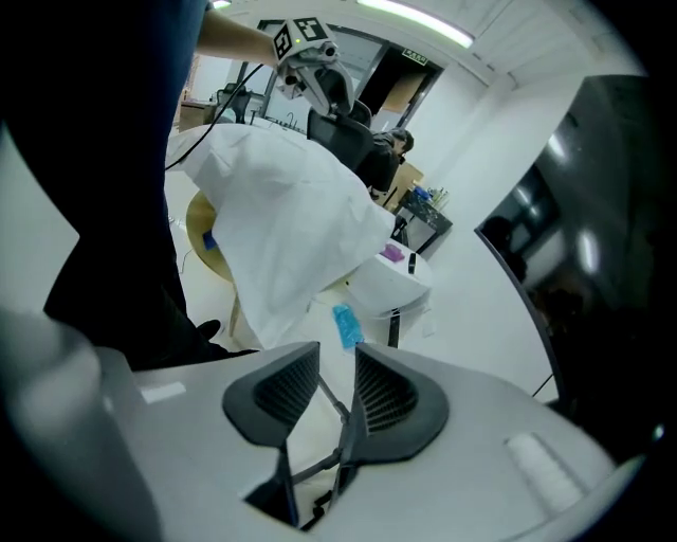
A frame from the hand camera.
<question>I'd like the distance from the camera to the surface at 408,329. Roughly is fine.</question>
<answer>The camera is 106cm from the surface at 408,329.</answer>
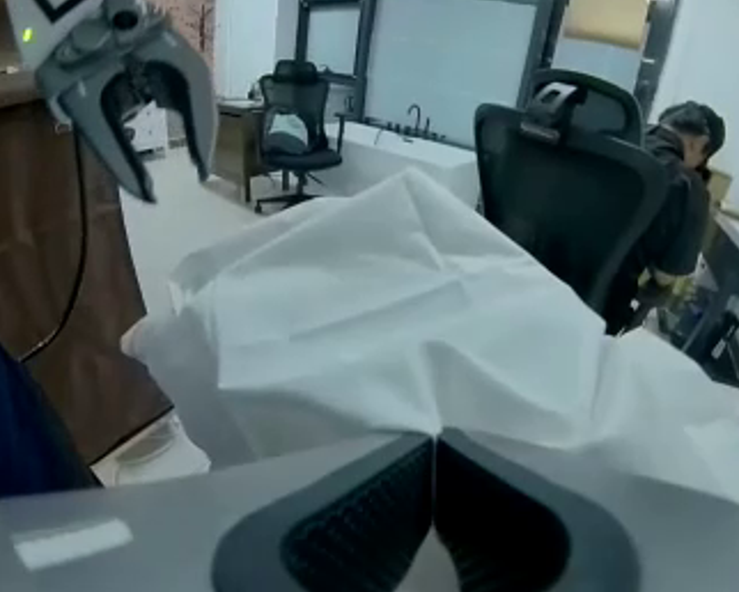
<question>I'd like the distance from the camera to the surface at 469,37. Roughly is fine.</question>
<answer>The camera is 227cm from the surface at 469,37.</answer>
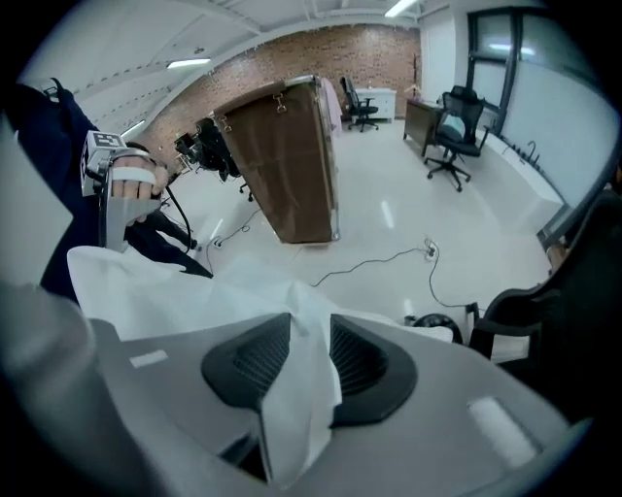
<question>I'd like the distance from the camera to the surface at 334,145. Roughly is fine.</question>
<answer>The camera is 233cm from the surface at 334,145.</answer>
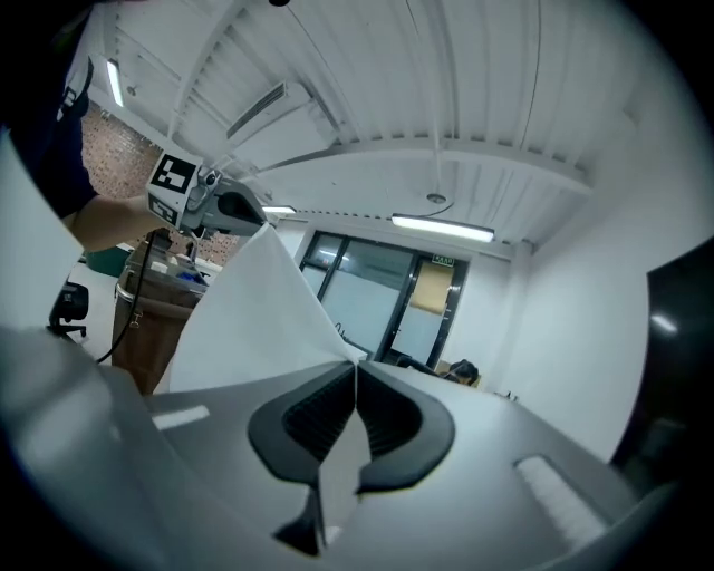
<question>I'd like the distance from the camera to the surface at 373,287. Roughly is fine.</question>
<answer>The camera is 323cm from the surface at 373,287.</answer>
